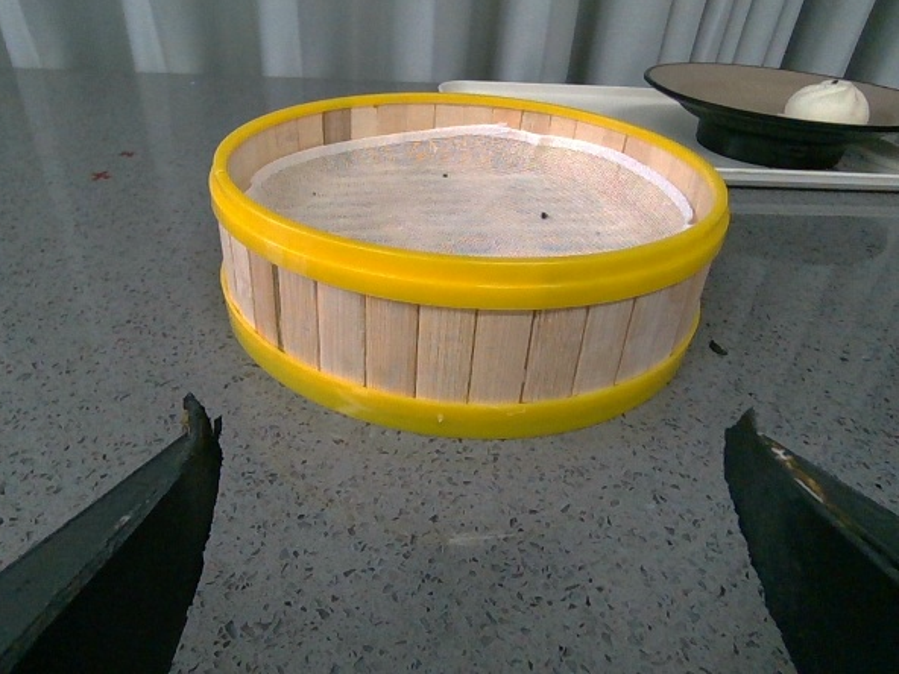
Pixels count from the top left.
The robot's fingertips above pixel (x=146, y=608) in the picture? yes
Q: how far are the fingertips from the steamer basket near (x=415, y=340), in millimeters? 92
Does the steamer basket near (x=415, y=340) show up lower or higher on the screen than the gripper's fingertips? higher
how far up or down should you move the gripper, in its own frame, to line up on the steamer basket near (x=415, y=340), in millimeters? down by 33
